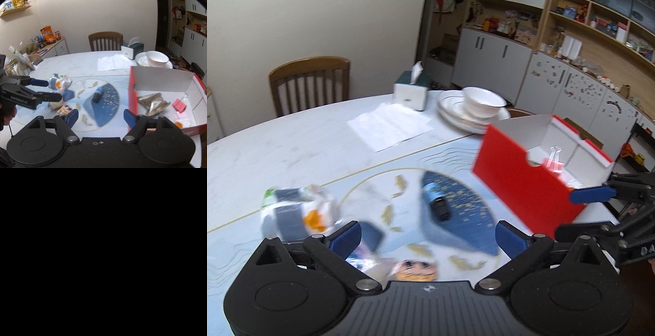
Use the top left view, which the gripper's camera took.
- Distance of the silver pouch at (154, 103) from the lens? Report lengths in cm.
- 25.5 centimeters
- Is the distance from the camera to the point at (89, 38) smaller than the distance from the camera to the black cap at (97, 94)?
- Nope
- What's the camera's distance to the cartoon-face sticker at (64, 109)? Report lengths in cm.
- 29.0 centimeters
